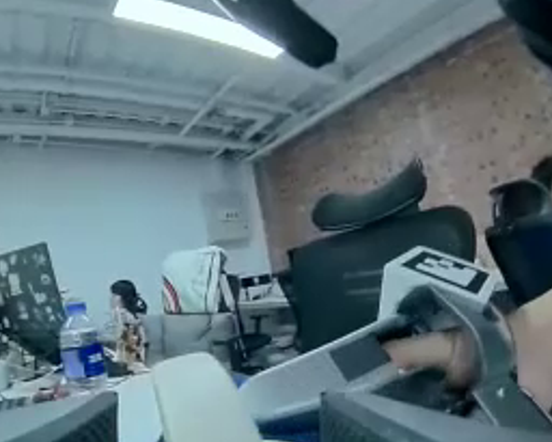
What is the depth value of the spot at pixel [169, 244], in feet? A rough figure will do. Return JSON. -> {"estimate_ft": 11}
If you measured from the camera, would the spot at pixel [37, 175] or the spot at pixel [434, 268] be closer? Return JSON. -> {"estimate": "spot at pixel [434, 268]"}
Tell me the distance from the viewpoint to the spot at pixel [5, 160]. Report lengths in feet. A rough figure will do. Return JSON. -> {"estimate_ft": 8}
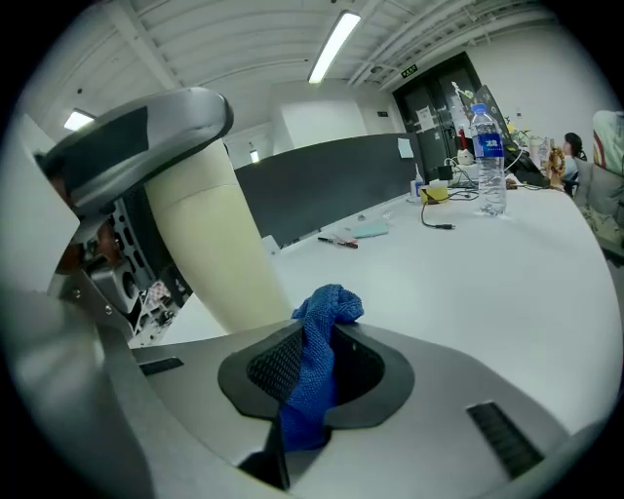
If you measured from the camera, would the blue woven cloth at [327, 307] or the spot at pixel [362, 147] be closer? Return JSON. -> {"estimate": "blue woven cloth at [327, 307]"}
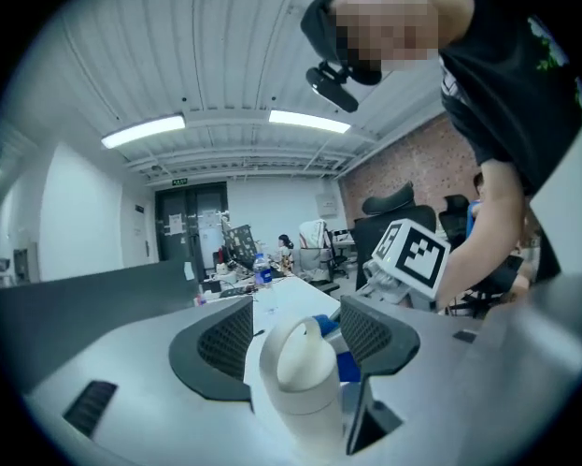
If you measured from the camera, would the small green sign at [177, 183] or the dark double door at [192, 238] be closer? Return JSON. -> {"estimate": "small green sign"}
